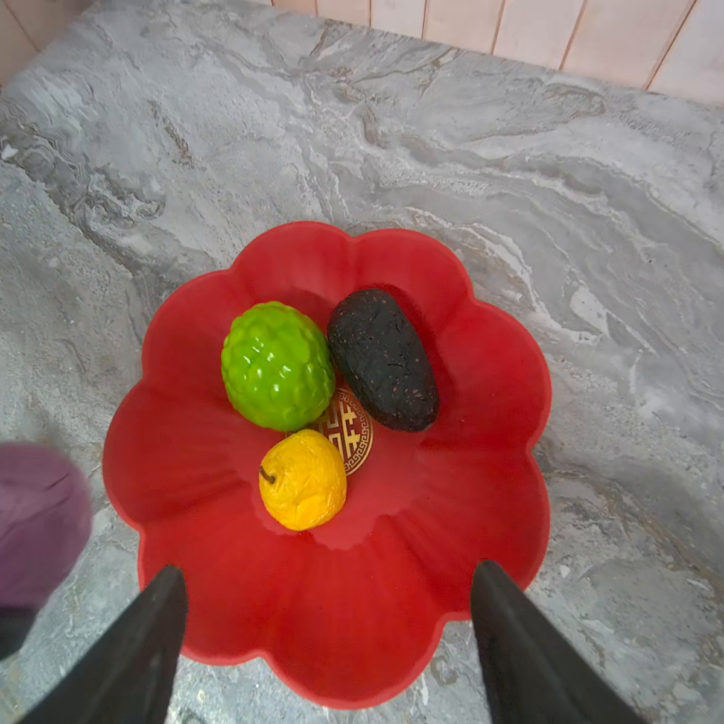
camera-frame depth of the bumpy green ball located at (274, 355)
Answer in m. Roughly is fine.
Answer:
0.23 m
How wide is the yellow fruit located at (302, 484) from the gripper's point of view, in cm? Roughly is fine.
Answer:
5 cm
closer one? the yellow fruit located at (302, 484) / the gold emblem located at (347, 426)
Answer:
The yellow fruit
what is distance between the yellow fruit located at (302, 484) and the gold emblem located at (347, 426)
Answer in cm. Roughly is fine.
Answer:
7 cm
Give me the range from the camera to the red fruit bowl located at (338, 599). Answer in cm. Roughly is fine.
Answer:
22 cm
